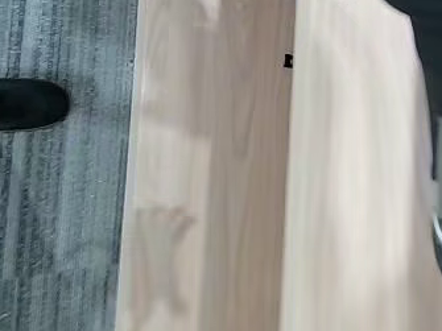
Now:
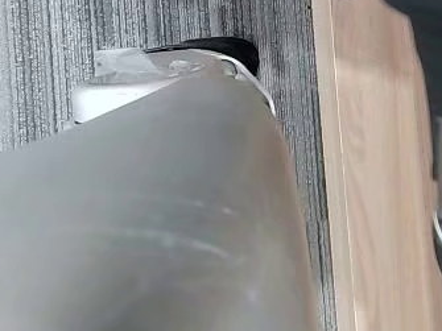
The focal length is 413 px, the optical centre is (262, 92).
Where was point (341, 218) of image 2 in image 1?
[128, 264]
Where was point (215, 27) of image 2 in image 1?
[26, 67]
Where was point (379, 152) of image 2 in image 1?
[171, 203]
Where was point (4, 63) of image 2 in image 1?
out of view
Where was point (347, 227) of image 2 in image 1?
[130, 274]
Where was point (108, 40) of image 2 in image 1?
out of view
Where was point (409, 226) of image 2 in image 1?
[190, 272]
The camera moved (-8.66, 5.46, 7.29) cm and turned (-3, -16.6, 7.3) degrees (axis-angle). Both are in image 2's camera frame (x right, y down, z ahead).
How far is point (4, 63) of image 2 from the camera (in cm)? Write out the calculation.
In image 1: out of view, so can't triangulate
Depth ≈ 50.6 cm
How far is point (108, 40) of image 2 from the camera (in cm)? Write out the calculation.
In image 1: out of view, so can't triangulate
Depth ≈ 53.2 cm
